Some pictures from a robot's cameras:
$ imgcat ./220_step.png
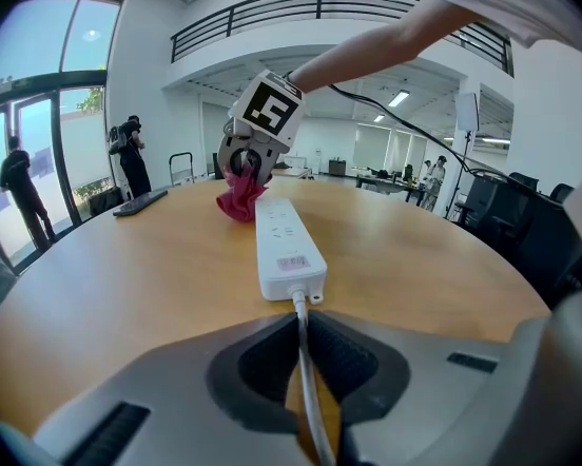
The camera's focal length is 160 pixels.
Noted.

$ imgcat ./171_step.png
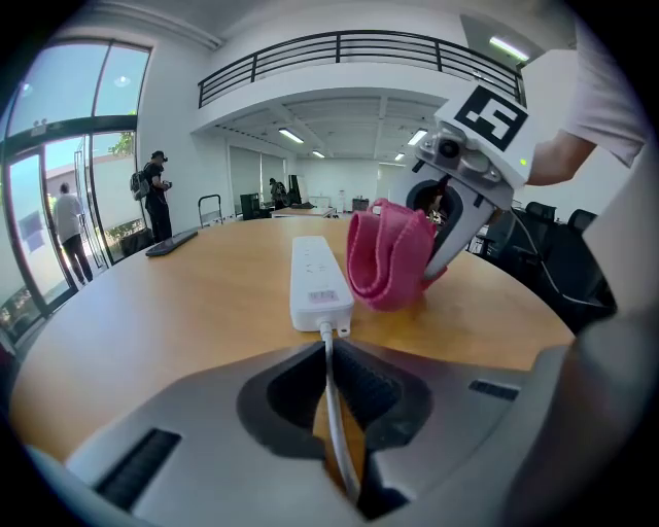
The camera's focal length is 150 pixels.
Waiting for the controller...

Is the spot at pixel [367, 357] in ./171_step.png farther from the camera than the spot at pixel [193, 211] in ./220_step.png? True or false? False
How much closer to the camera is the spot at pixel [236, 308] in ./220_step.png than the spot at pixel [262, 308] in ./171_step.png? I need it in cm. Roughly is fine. 3 centimeters
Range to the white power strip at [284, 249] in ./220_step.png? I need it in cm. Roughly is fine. 15 centimeters
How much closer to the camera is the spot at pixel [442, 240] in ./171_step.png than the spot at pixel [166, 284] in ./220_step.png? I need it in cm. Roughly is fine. 2 centimeters
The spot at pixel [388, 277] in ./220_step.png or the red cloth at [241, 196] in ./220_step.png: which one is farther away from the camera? The red cloth at [241, 196] in ./220_step.png
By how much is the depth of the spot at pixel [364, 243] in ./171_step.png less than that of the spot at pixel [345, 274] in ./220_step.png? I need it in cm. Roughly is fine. 7 centimeters
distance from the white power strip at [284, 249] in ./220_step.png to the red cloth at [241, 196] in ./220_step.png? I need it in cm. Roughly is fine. 14 centimeters
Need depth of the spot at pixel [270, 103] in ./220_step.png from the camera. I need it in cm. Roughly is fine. 16 centimeters
